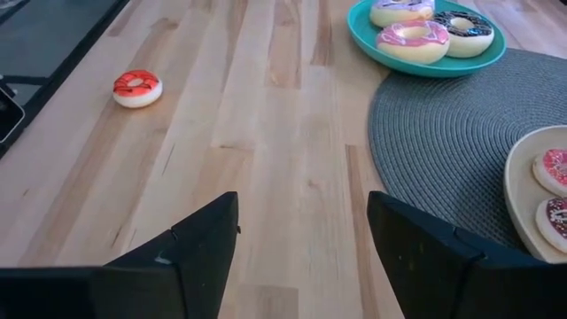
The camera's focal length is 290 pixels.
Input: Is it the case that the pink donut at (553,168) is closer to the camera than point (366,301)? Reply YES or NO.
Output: NO
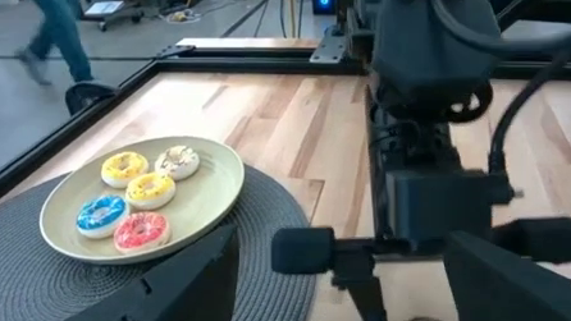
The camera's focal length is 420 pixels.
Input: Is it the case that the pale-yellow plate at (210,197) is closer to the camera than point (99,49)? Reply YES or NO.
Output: YES
